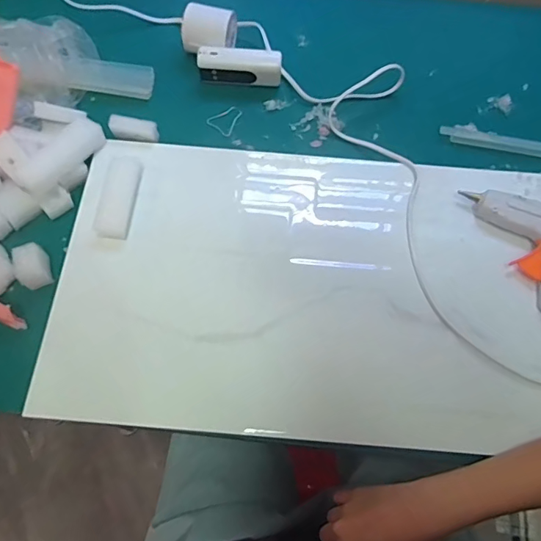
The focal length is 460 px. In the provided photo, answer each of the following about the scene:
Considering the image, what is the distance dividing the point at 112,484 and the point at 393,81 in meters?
1.018

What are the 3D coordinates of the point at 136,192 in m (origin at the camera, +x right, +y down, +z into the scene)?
(-0.139, -0.081, 0.483)

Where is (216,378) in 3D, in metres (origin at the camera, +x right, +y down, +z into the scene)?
(-0.051, 0.101, 0.434)

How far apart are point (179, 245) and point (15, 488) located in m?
0.973

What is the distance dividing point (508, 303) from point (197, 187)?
0.336m

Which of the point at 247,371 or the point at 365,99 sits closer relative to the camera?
the point at 247,371

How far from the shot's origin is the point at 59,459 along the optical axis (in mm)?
1063

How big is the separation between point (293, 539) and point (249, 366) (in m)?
0.191

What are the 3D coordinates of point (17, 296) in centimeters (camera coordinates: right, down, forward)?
(-24.8, 2.5, 45.6)

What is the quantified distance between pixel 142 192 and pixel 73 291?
0.399 feet

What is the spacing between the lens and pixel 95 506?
104.7 cm

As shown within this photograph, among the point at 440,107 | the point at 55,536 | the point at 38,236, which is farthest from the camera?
the point at 55,536

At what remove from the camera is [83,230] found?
0.472m

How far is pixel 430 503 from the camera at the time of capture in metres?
0.366

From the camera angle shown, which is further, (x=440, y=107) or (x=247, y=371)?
(x=440, y=107)

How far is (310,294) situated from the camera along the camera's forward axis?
454 millimetres

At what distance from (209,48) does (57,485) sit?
0.996m

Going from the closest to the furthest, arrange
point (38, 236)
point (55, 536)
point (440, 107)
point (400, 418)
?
point (400, 418), point (38, 236), point (440, 107), point (55, 536)

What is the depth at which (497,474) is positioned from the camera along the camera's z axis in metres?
0.371

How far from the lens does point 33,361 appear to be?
428mm

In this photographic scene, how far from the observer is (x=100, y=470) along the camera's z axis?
3.510 ft

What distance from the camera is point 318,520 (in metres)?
0.481
